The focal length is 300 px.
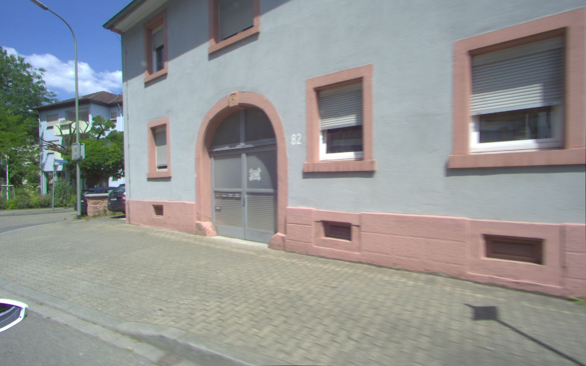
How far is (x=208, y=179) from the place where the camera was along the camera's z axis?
8271 mm

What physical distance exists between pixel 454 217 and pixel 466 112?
1416mm

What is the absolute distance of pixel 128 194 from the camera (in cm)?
1082

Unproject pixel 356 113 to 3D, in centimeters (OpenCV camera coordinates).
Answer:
(113, -129, 541)

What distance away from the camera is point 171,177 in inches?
356

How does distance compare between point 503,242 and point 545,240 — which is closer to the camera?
point 545,240

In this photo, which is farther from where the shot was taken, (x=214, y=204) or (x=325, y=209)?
(x=214, y=204)

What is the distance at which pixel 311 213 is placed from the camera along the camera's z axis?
18.8 feet

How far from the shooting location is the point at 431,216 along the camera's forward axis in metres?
4.41

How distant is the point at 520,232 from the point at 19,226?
15.5m

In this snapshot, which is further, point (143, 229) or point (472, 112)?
point (143, 229)

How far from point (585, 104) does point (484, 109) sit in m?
1.02

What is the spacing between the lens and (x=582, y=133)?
3437 mm

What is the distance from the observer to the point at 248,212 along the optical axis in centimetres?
744

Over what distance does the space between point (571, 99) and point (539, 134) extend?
0.63 metres

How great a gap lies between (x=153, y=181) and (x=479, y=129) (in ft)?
29.8

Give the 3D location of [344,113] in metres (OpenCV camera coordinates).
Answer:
(0.95, -1.33, 5.54)

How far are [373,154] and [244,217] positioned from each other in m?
3.74

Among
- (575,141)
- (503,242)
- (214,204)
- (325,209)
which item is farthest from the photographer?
(214,204)

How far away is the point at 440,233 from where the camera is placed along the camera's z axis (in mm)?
4326

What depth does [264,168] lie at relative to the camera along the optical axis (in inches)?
276

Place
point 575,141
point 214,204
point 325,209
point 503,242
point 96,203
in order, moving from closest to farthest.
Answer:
point 575,141 < point 503,242 < point 325,209 < point 214,204 < point 96,203

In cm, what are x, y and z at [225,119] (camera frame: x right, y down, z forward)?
(-179, -176, 789)
